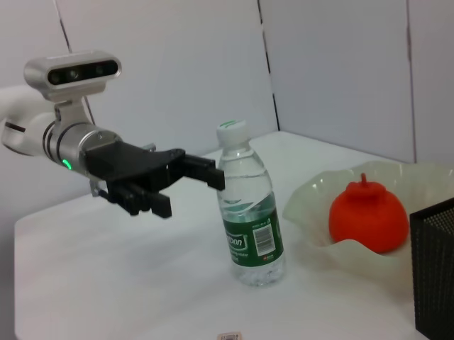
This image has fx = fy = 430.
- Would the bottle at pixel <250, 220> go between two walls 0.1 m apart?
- yes
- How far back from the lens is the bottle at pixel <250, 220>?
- About 0.434 m.
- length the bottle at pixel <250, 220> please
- Roughly 0.178 m.
